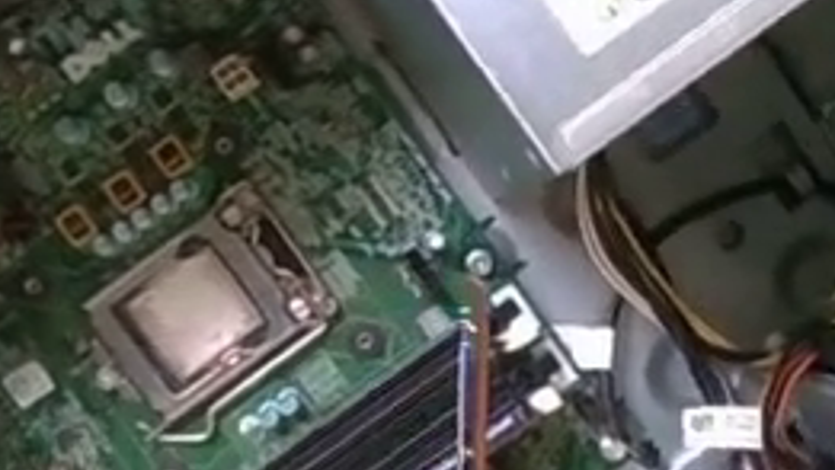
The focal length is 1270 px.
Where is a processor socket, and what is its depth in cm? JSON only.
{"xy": [228, 298], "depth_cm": 39.3}
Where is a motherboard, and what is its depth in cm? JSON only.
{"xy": [59, 346], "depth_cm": 39.9}
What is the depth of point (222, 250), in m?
0.392
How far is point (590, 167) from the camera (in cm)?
37.9
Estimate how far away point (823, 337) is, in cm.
34.6
